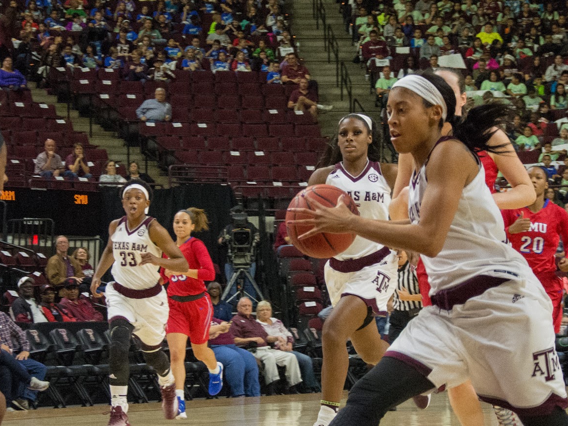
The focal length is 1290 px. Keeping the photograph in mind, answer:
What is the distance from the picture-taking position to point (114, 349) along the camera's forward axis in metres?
9.80

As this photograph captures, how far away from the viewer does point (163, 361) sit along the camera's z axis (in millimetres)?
10545

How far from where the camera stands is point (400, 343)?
4.26 m

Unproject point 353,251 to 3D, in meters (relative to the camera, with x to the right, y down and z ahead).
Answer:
(0.42, 0.23, 7.78)

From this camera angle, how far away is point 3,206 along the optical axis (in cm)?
1768

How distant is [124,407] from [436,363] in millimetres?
5654

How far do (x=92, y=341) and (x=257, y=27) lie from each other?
1430 cm

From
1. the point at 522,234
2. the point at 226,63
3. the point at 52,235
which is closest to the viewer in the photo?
the point at 522,234

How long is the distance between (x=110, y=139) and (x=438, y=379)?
19.3 metres

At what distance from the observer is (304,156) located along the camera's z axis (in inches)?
886

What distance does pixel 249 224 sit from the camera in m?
18.0

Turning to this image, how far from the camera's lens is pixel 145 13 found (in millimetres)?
26533

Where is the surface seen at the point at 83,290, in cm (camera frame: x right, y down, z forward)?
(-250, 96, 1594)

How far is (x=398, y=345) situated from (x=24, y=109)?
59.8ft

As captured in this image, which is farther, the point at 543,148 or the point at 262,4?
the point at 262,4

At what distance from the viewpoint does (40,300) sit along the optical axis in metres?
14.9

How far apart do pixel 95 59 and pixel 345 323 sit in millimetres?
18096

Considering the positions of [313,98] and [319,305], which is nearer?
[319,305]

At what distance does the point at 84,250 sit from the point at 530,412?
1188cm

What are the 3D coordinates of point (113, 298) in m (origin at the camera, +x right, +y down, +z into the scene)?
(-1.34, 0.67, 10.11)

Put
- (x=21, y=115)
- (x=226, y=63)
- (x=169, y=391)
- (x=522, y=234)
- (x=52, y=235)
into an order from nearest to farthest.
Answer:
1. (x=522, y=234)
2. (x=169, y=391)
3. (x=52, y=235)
4. (x=21, y=115)
5. (x=226, y=63)

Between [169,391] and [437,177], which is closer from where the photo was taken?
[437,177]

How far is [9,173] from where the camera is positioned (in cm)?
1878
